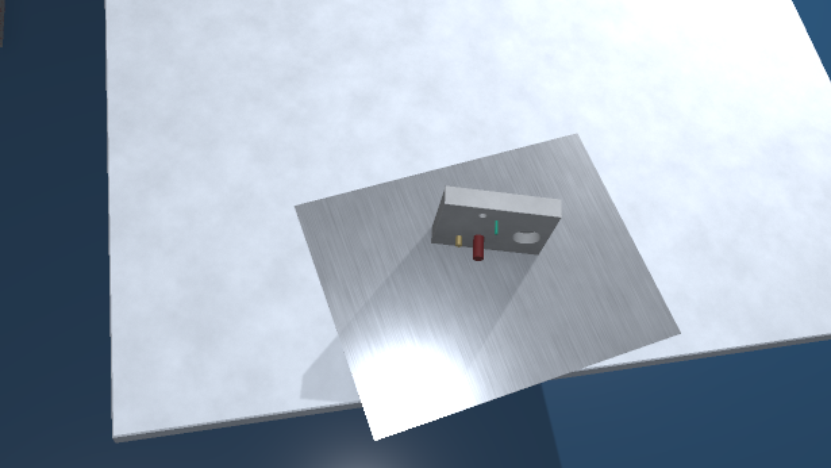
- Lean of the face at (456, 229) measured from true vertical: 0°
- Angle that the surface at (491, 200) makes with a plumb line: 90°
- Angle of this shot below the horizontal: 63°
